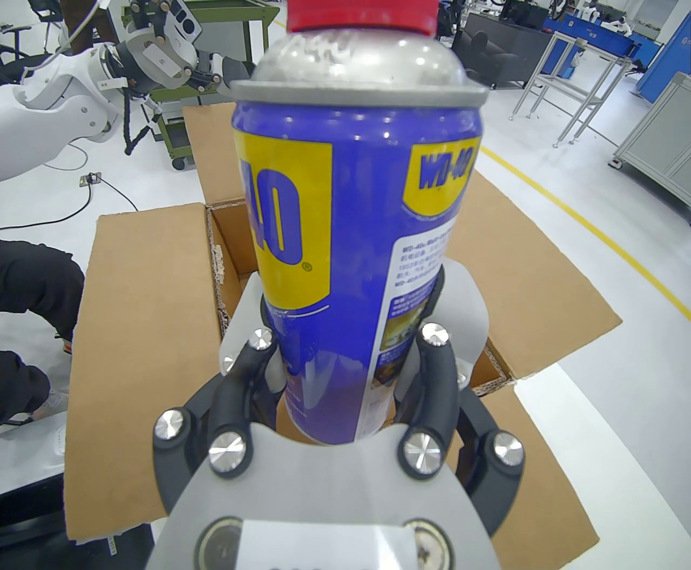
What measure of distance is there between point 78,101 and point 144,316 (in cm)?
28.4

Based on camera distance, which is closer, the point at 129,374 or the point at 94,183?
the point at 129,374

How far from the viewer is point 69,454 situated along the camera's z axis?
0.537 ft

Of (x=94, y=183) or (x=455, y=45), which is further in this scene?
(x=455, y=45)

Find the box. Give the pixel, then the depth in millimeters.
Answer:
[145, 280], 250 millimeters

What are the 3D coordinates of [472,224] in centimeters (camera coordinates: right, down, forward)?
(16.3, -6.0, 30.0)

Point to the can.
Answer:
(346,216)

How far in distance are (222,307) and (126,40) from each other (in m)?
0.308

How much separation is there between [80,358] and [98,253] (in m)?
0.113

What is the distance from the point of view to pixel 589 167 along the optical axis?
2.156m

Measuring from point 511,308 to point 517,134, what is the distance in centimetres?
305.6

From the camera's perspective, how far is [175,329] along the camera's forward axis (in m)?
0.226

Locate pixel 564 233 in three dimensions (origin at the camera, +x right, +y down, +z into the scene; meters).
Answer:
(1.474, -0.267, 1.564)

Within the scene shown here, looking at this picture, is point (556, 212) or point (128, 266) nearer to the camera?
point (128, 266)

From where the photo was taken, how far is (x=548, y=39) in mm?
2925

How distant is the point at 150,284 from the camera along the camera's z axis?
248 millimetres

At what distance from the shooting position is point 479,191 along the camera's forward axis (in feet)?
1.051

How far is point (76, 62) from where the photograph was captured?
265mm

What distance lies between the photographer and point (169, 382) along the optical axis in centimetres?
20.2
